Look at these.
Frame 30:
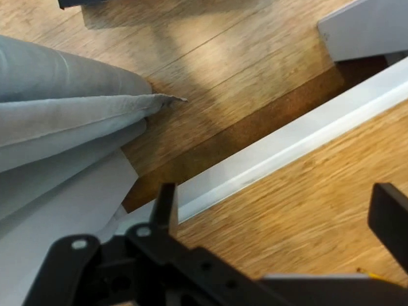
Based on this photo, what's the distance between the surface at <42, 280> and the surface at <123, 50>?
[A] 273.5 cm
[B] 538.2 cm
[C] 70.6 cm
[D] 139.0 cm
D

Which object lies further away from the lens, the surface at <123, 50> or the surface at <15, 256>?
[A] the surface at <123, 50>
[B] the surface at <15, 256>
A

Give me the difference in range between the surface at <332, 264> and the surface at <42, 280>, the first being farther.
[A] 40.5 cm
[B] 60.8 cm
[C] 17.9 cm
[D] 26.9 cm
A

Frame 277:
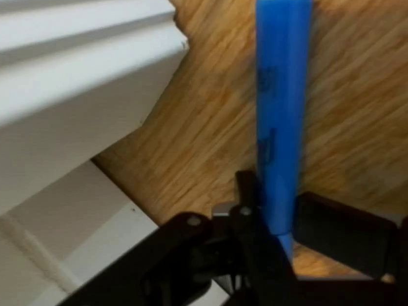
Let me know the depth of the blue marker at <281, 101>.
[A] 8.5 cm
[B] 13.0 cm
B

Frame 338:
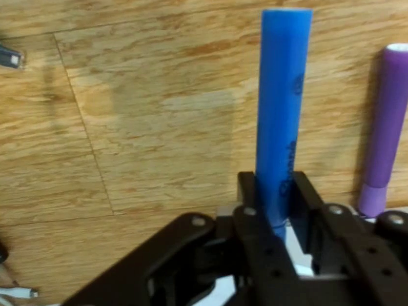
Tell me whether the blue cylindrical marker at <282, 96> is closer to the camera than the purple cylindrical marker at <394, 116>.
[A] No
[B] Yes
B

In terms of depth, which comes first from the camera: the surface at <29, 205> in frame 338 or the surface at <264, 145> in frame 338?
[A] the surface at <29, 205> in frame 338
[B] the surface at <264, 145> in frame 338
B

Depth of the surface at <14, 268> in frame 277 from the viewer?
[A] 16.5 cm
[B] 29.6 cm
A

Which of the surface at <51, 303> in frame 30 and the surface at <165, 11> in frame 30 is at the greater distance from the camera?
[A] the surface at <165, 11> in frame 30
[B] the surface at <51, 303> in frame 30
A

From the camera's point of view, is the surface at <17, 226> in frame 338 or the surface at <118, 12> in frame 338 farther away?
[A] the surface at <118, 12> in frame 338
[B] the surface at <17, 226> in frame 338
B

